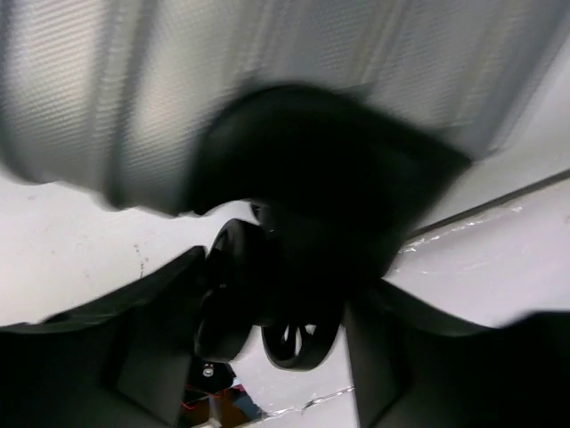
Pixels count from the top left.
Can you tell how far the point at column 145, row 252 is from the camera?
From where the picture was taken, the point at column 145, row 252 is about 31 cm away.
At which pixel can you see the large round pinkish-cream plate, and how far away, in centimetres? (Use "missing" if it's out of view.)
missing
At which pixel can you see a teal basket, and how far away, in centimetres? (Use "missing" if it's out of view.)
missing
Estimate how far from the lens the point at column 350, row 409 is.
The point at column 350, row 409 has a depth from the camera of 39 cm.
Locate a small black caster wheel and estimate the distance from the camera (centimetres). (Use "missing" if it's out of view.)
column 295, row 334, 14 cm
